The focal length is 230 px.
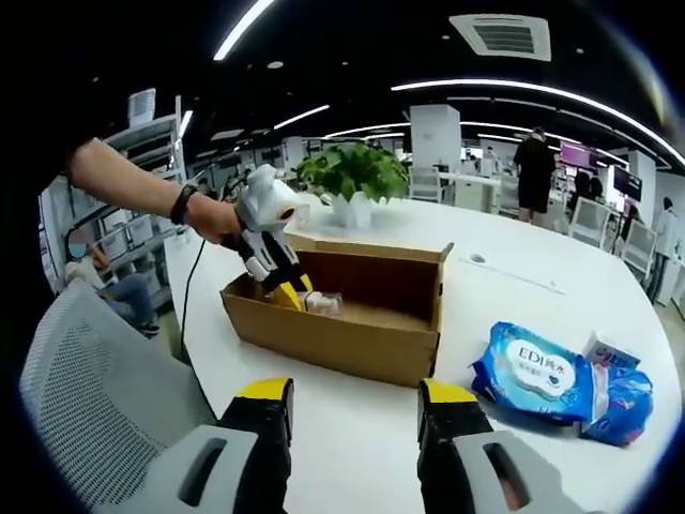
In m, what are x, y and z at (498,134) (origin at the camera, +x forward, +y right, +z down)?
(4.199, 3.819, -3.700)

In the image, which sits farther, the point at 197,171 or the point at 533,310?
the point at 197,171

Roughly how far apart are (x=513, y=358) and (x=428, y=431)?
221 millimetres

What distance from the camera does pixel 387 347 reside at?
21.6cm

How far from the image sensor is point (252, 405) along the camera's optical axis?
7.4 cm

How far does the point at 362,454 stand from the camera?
0.555ft

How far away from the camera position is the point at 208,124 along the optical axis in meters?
3.416

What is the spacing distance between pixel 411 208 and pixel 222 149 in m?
5.878

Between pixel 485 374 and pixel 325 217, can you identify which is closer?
pixel 485 374

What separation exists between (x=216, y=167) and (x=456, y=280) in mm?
6294

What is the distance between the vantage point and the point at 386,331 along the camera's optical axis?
206 mm

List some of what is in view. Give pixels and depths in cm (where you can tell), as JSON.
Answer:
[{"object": "open brown cardboard shoe box", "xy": [354, 310], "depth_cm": 37.3}, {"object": "bottle", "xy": [318, 304], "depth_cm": 28.5}, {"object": "round white table", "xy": [557, 301]}, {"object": "potted green plant", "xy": [348, 177], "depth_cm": 64.8}]

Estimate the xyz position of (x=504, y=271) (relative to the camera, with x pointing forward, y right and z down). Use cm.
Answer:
(44.9, 35.7, -0.8)

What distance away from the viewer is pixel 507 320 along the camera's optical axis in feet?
1.013

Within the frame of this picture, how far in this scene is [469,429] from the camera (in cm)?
5.5

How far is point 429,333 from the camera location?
192 mm

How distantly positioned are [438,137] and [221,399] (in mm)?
5934

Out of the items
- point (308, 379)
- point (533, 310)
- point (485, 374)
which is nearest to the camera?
point (485, 374)
